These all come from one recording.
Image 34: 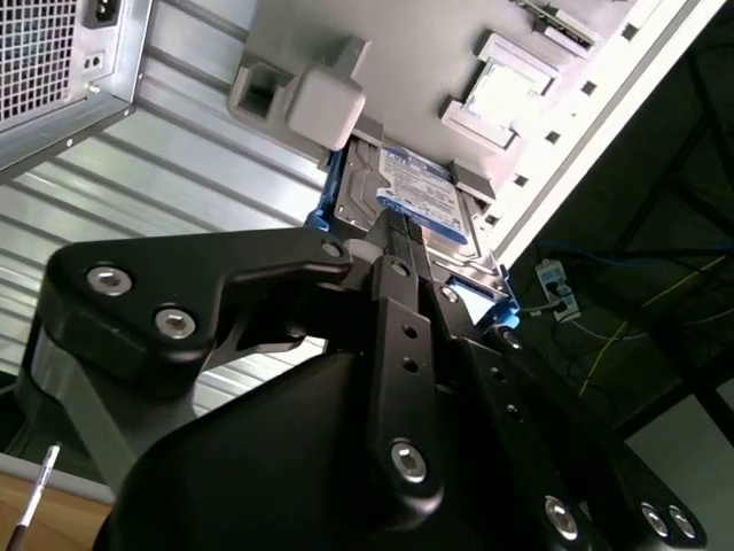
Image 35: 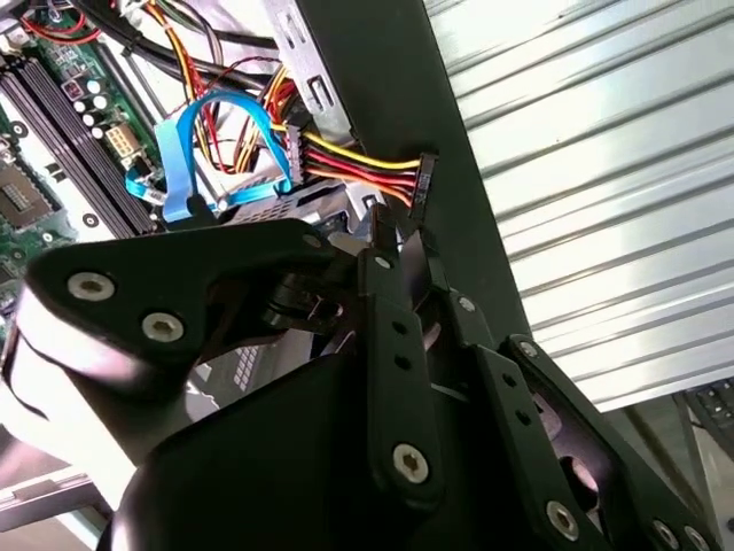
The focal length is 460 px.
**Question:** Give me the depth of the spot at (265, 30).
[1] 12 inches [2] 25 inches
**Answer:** [1] 12 inches

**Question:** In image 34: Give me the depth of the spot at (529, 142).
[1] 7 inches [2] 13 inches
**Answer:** [2] 13 inches

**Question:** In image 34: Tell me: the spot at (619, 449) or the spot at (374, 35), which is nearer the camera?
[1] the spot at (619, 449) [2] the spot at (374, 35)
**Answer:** [1] the spot at (619, 449)

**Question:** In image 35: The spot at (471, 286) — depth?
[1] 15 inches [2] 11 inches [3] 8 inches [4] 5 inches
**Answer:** [3] 8 inches

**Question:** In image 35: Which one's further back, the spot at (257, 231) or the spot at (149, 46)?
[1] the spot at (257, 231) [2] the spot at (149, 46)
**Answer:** [2] the spot at (149, 46)

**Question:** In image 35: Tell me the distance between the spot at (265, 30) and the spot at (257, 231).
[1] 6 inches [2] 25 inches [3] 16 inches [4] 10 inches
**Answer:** [4] 10 inches

